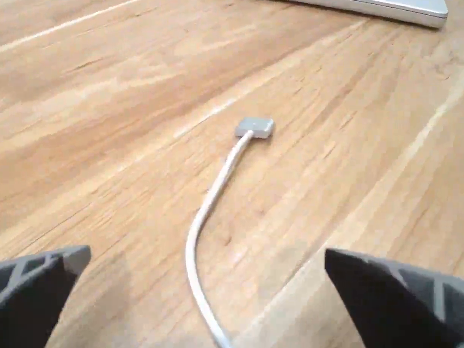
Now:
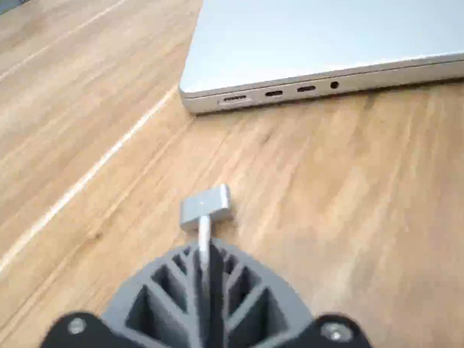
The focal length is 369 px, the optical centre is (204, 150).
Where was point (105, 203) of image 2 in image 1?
[145, 7]
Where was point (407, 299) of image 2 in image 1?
[239, 52]
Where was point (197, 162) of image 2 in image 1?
[193, 4]
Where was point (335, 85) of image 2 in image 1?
out of view
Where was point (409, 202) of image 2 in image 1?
[267, 35]
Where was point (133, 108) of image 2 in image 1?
out of view
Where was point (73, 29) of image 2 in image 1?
out of view
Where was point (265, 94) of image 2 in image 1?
out of view
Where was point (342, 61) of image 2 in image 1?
out of view
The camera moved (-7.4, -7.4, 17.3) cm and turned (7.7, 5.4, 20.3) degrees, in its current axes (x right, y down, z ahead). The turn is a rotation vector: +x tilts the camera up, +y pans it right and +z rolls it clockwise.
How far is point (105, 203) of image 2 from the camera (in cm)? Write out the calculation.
Same point in image 1: (145, 7)
Lens distortion: small
Corrected for the turn = (145, 7) rotated by (-7.7, -5.4, -20.3) degrees = (75, 92)
Shift in y = 92 - 203 = -111 px
Pixels from centre = 92 - 150 = -58 px
Depth = (focal length × move down - pixels from centre × move ahead) / shift = (369 × (-7.4) - (-58) × 17.3) / (-111) = (-2730.6 - (-1003.4)) / (-111) = -1727.2 / (-111) = 15.6 cm
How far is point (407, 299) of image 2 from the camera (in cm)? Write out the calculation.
Same point in image 1: (239, 52)
Lens distortion: too large to triangulate
Depth by eye ≈ 9.3 cm
